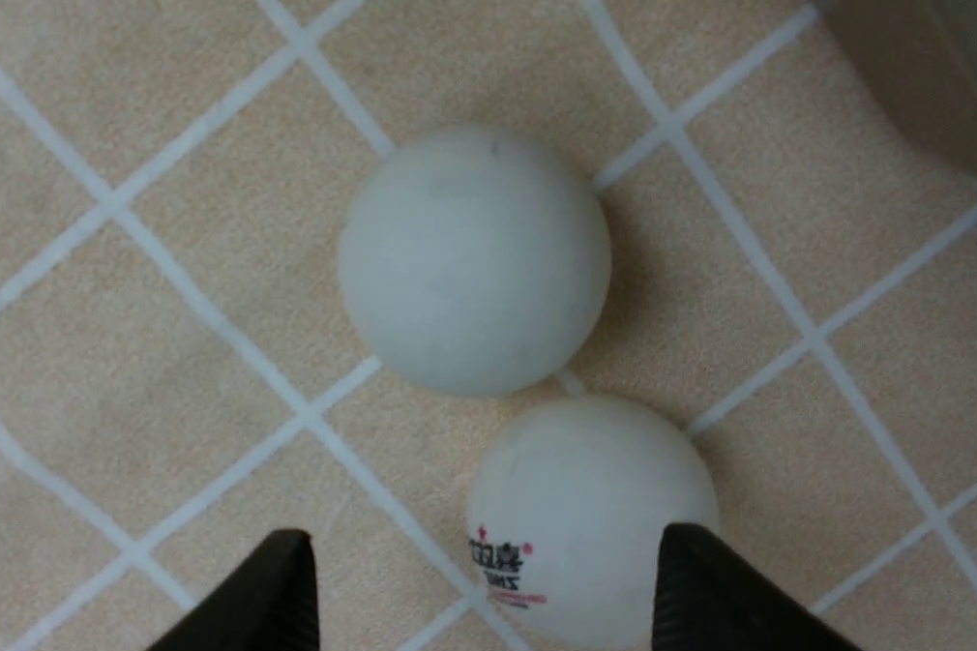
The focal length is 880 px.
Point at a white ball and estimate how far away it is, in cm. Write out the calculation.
Location: (476, 252)
Edge pixels: (347, 219), (602, 304)
Span in the image = sqrt((602 - 347)^2 + (304 - 219)^2) = 269 px
True span: about 3.7 cm
Depth = focal length * true span / span in the image = 880 * 3.7 / 269 = 12.1 cm
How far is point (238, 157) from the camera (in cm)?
14.0
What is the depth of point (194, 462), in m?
0.15
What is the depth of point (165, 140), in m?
0.14
